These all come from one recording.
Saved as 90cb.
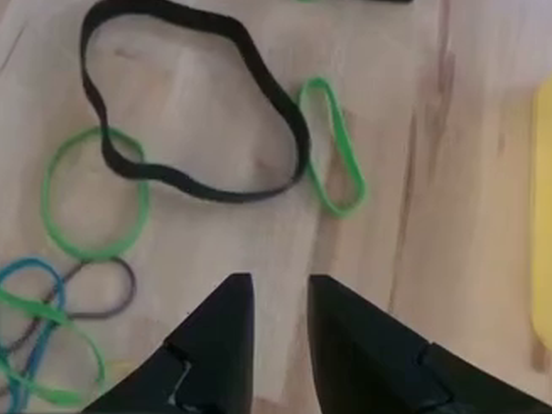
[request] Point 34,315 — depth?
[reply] 0.22 meters
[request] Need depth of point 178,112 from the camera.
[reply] 0.27 meters
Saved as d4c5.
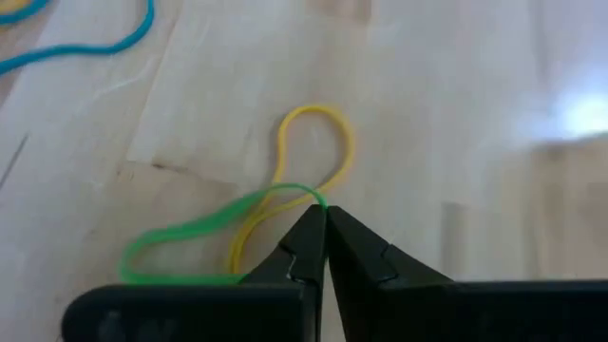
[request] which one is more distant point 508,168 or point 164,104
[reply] point 508,168
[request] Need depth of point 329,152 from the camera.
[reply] 0.13 meters
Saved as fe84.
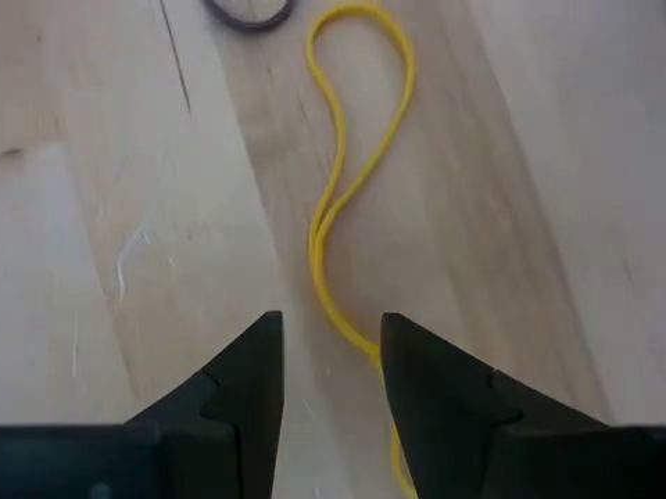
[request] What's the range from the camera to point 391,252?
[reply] 0.13 meters
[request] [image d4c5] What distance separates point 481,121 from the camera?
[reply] 0.15 meters
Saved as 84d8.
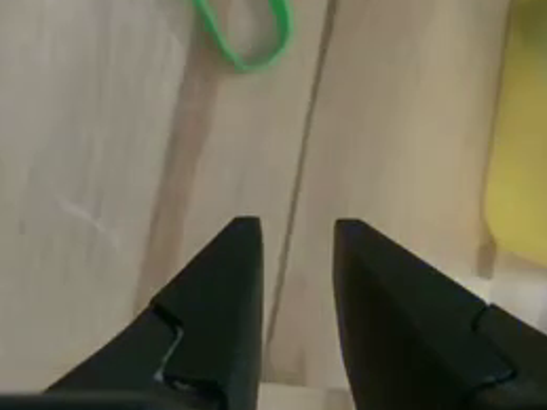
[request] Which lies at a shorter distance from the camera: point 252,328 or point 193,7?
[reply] point 252,328
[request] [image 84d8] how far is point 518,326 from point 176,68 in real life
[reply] 0.15 meters
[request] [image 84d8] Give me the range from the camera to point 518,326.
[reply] 0.07 meters
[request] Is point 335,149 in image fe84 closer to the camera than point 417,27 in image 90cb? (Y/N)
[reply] Y
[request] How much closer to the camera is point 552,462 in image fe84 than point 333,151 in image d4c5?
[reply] 0.08 meters
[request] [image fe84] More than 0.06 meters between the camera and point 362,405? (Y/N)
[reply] Y
